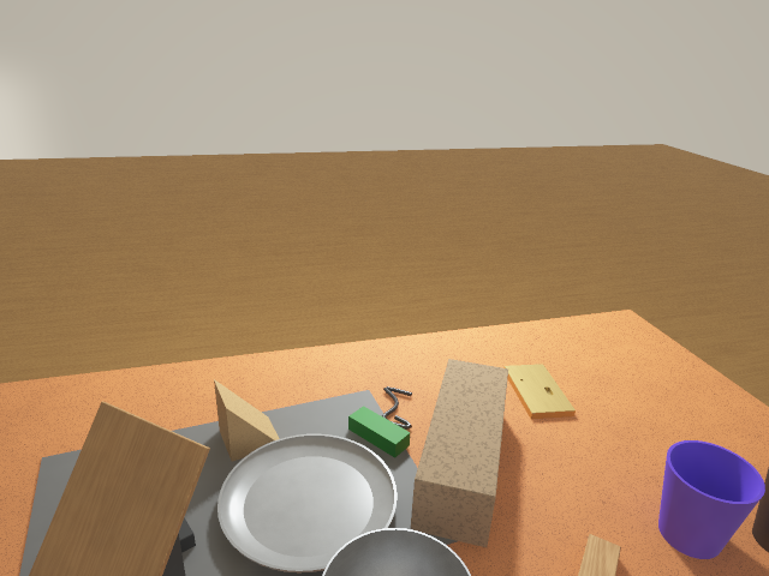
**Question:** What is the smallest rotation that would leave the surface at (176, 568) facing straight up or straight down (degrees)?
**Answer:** 90

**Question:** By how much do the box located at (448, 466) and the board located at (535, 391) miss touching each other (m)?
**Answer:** 0.03

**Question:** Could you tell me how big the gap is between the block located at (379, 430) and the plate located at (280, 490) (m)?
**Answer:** 0.02

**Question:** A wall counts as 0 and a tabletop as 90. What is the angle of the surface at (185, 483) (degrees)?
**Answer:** 39

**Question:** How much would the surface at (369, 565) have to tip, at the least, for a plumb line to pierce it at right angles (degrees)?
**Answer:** 62

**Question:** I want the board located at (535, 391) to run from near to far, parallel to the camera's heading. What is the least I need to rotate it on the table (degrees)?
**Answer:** 9

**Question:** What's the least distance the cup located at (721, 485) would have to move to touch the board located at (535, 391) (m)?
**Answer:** 0.16

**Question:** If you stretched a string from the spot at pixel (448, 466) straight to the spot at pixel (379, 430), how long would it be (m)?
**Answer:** 0.13

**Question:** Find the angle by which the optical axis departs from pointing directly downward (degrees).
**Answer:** 64

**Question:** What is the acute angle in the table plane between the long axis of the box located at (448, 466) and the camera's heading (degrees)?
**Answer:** 13

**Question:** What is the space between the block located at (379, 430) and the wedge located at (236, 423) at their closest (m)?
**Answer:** 0.08

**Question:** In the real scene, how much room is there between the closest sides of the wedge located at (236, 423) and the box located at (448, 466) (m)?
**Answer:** 0.17

